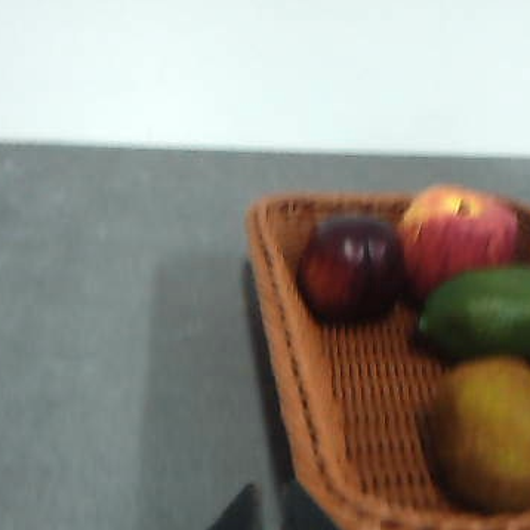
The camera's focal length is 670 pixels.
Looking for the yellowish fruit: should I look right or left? right
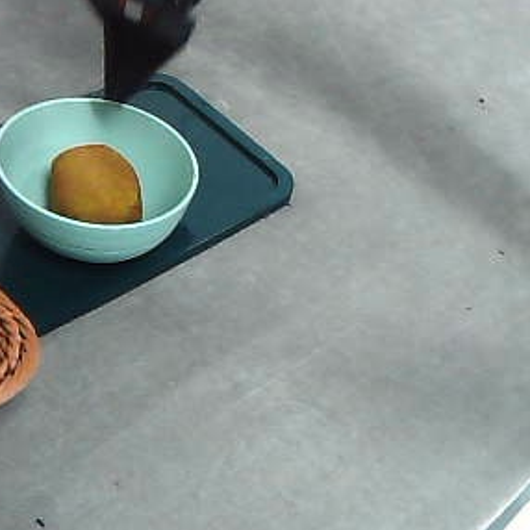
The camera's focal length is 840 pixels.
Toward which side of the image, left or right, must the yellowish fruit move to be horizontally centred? right
